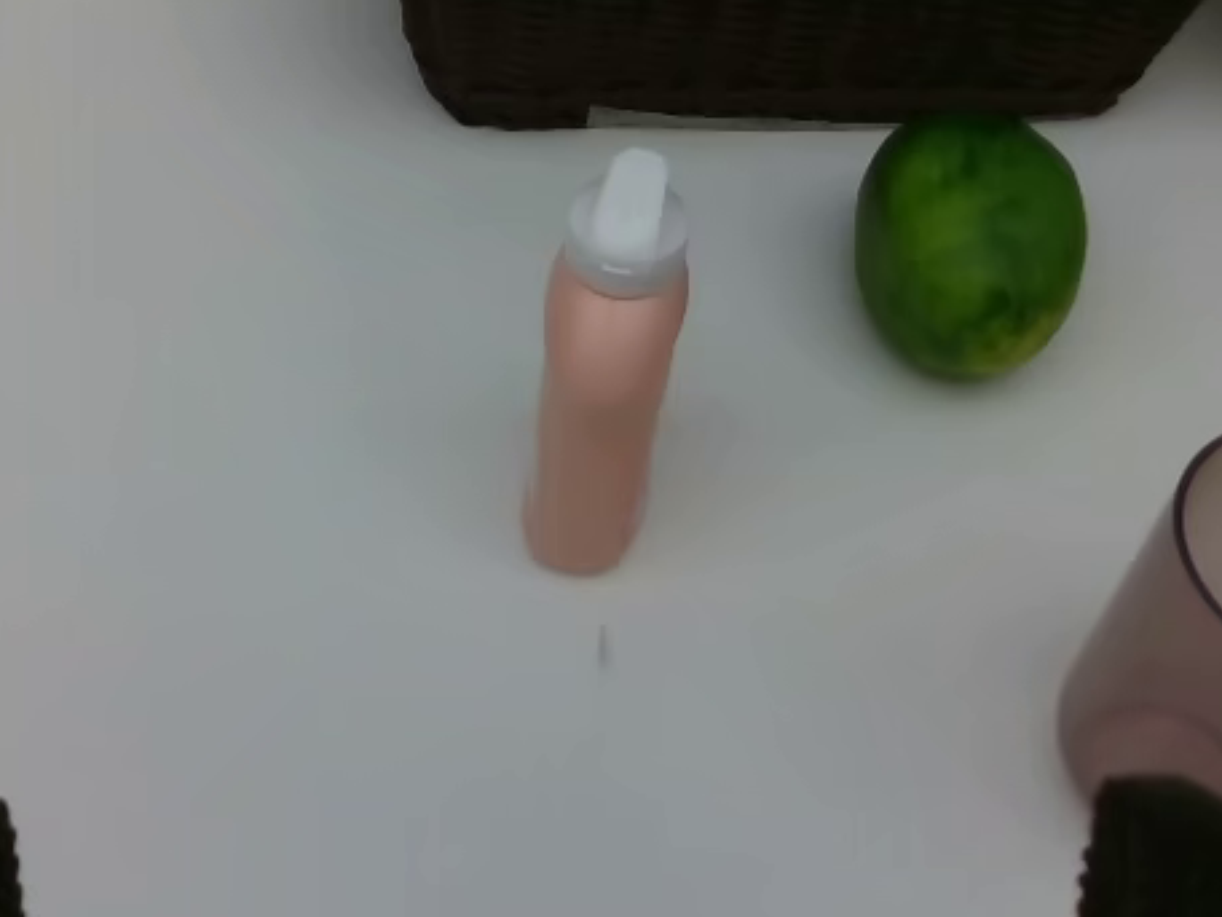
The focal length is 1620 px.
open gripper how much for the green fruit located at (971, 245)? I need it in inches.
About 2.4 in
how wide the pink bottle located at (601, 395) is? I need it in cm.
About 2.9 cm
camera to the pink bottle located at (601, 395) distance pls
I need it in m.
About 0.371 m
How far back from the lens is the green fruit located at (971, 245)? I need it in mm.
About 442 mm
